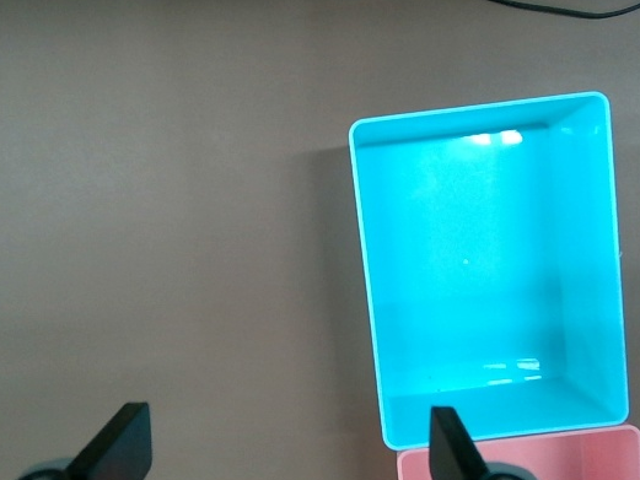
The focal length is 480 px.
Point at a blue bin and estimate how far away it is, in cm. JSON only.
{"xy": [485, 201], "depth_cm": 53.3}
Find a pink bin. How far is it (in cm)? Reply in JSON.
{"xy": [575, 463], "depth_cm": 55.7}
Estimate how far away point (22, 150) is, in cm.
54.0
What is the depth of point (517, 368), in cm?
54.3
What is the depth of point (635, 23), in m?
0.523
